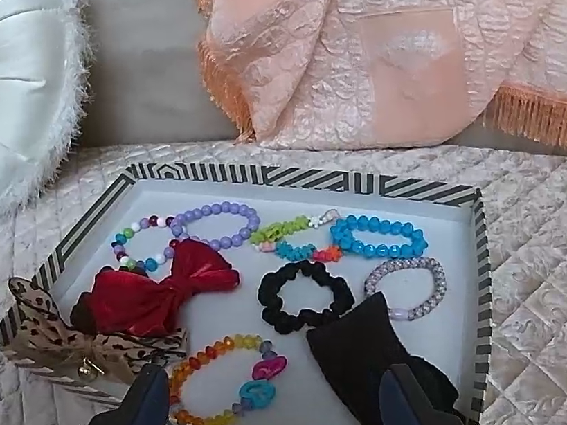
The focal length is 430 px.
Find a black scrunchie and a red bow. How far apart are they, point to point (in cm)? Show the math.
Black scrunchie: at (273, 315), depth ~ 28.3 cm
Red bow: at (124, 303), depth ~ 28.5 cm
Difference in the image plane ~ 10.4 cm
Depth difference = 28.5 - 28.3 = 0.2 cm
Total distance = sqrt(difference in the image plane**2 + depth difference**2) = sqrt(10.4**2 + 0.2**2) = 10.4 cm
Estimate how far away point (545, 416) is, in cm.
20.6
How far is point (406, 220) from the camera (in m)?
0.34
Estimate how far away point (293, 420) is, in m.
0.24
